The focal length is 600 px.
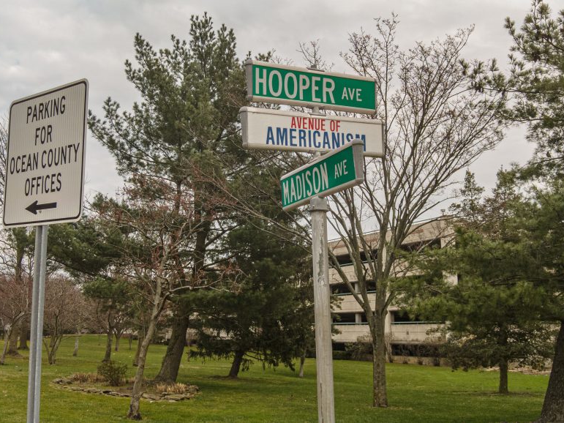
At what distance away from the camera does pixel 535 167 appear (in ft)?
43.5

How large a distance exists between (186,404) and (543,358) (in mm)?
13989

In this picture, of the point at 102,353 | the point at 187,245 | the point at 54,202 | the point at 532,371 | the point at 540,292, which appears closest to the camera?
the point at 54,202

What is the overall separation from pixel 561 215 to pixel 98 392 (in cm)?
1503

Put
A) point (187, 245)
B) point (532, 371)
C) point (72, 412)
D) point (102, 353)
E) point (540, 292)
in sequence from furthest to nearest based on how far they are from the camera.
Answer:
point (102, 353) > point (532, 371) > point (187, 245) > point (72, 412) > point (540, 292)

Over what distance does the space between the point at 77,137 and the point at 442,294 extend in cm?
954

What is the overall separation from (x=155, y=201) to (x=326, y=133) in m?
14.1

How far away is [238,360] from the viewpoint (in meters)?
28.8

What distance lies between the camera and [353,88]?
4.51 meters

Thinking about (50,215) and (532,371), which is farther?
(532,371)

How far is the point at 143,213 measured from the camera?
16731mm

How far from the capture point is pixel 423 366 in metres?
45.0

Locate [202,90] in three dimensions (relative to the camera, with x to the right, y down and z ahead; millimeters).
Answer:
(-2706, -4109, 20305)

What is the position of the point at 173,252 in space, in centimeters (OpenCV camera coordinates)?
(-281, 105, 1544)

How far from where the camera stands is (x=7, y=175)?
312cm

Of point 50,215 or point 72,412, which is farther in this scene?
point 72,412

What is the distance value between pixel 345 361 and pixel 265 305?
97.1 feet

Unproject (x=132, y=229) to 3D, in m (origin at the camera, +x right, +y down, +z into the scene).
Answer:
(-5.03, 0.60, 20.17)

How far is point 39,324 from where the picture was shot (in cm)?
270

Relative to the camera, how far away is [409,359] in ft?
157

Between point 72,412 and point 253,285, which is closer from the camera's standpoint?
point 72,412

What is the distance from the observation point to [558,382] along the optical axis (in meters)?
13.1

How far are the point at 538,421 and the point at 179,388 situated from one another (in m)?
11.7
